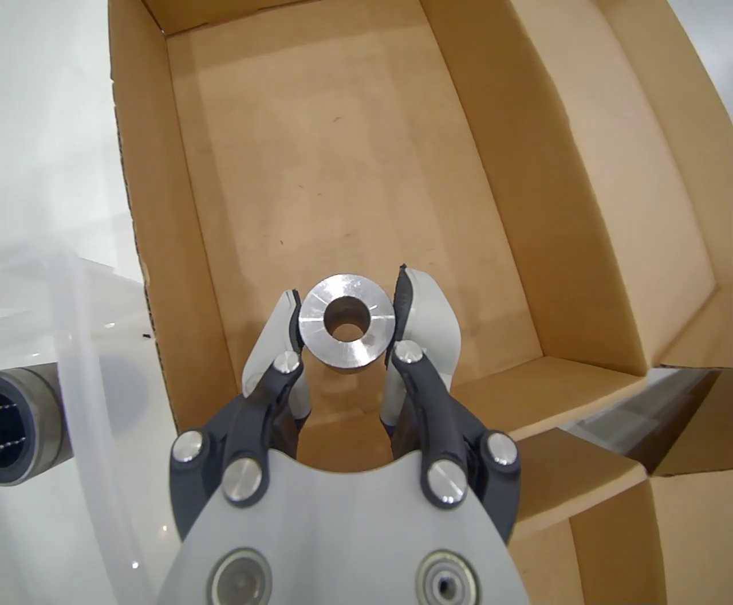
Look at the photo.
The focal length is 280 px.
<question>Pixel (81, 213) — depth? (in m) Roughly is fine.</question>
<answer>Approx. 0.18 m.</answer>
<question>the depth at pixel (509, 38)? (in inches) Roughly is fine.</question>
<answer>Approx. 5 in.</answer>
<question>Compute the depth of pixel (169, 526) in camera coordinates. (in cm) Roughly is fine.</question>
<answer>Approx. 17 cm.</answer>
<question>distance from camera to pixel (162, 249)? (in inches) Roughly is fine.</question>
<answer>Approx. 5 in.</answer>
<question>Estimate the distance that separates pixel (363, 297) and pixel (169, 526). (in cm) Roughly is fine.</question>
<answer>Approx. 20 cm.</answer>
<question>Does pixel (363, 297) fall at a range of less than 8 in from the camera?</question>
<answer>Yes.</answer>
